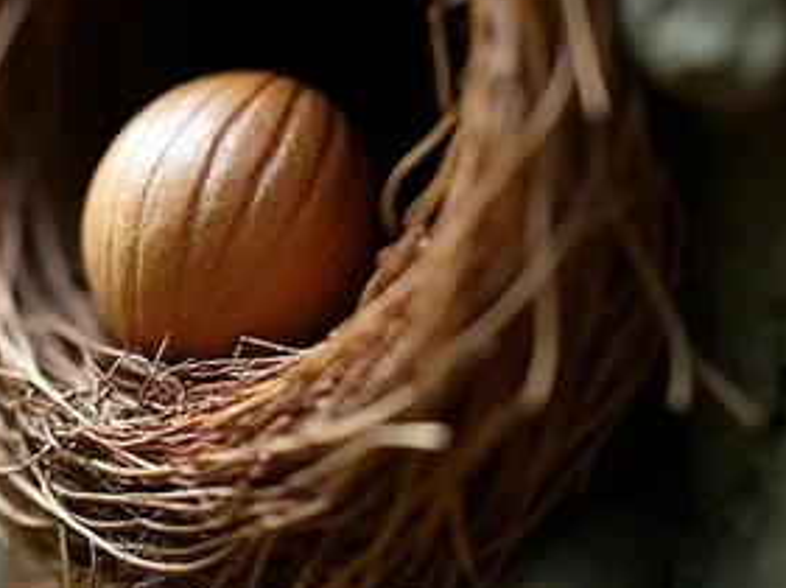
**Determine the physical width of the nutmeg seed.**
approximately 2.4 cm

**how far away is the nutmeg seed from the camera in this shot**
approximately 23.6 cm

